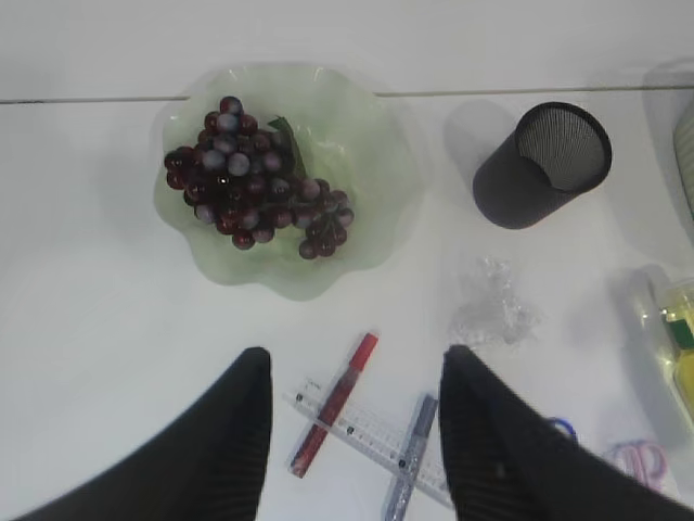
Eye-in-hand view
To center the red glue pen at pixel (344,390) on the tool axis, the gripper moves 0.007 meters left and 0.208 meters down.
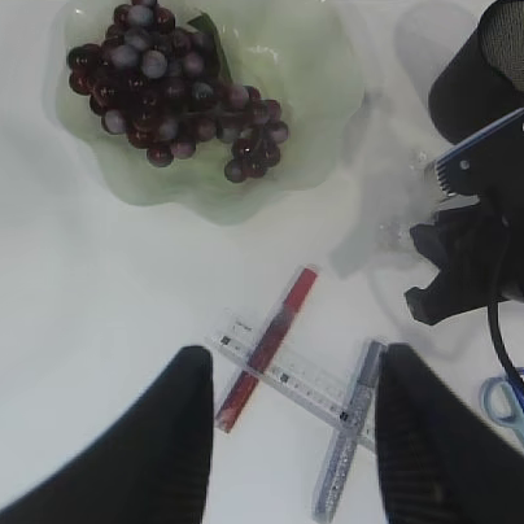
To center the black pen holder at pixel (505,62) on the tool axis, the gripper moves 0.162 meters right and 0.010 meters up.
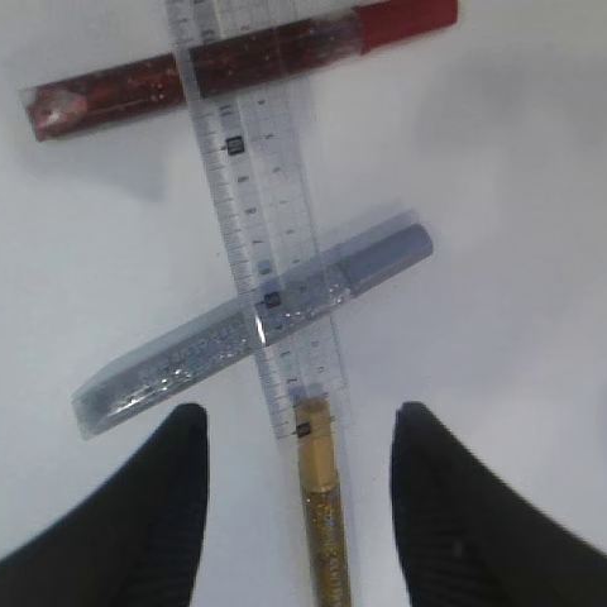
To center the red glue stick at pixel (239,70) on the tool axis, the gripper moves 0.017 meters left and 0.065 meters up.
